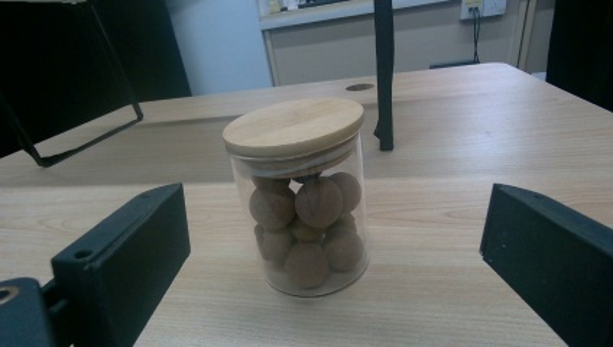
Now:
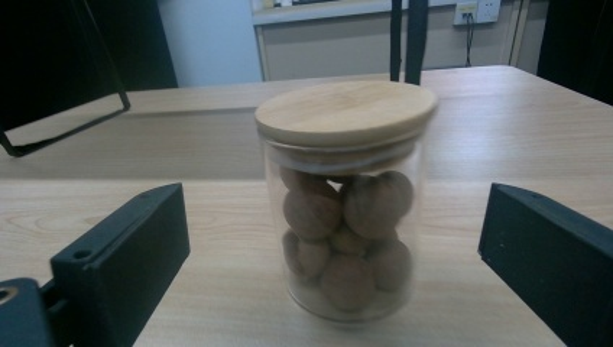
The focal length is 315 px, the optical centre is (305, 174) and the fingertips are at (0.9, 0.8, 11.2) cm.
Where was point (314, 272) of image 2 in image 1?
[278, 257]
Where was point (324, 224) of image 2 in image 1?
[278, 217]
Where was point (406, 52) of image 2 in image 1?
[376, 63]
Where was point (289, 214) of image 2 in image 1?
[252, 210]
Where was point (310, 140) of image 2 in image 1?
[257, 153]
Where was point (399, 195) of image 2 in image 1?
[339, 192]
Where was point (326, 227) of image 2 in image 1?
[279, 219]
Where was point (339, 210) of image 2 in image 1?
[291, 205]
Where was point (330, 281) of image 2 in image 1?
[290, 264]
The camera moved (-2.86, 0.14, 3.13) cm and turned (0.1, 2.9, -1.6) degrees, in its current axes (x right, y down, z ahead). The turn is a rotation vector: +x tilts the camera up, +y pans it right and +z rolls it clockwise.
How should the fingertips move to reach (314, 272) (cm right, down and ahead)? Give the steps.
In image 1: (278, 257)
Lens distortion: small
With the camera's turn undone = (278, 257) rotated by (-0.1, -2.9, 1.6) degrees = (260, 257)
Disparity in x = 260 - 314 = -54 px
Pixels from centre = 260 - 305 = -45 px
Depth = (focal length * move right - pixels from centre * move ahead) / disparity = (315 * (-2.86) - (-45) * 3.13) / (-54) = (-900.9 - (-140.85)) / (-54) = -760.05 / (-54) = 14.1 cm
Right of the camera = (x - centre x) * depth / focal length = (314 - 305) * 14.1 / 315 = 0.4 cm
Down from the camera = (y - centre y) * depth / focal length = (272 - 174) * 14.1 / 315 = 4.4 cm
From the fingertips = (right, down, depth) - fingertips = (0.4, 4.4, 14.1) - (0.9, 0.8, 11.2) = (-0.5, 3.6, 2.9) cm
Between the fingers? no
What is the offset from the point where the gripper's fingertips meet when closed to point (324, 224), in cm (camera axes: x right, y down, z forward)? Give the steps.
In image 1: (278, 217)
Lens distortion: small
With the camera's turn undone = (278, 217) rotated by (-0.1, -2.9, 1.6) degrees = (261, 217)
Disparity in x = 261 - 324 = -63 px
Pixels from centre = 261 - 305 = -44 px
Depth = (focal length * move right - pixels from centre * move ahead) / disparity = (315 * (-2.86) - (-44) * 3.13) / (-63) = (-900.9 - (-137.72)) / (-63) = -763.18 / (-63) = 12.1 cm
Right of the camera = (x - centre x) * depth / focal length = (324 - 305) * 12.1 / 315 = 0.7 cm
Down from the camera = (y - centre y) * depth / focal length = (224 - 174) * 12.1 / 315 = 1.9 cm
From the fingertips = (right, down, depth) - fingertips = (0.7, 1.9, 12.1) - (0.9, 0.8, 11.2) = (-0.2, 1.1, 0.9) cm
Between the fingers? maybe
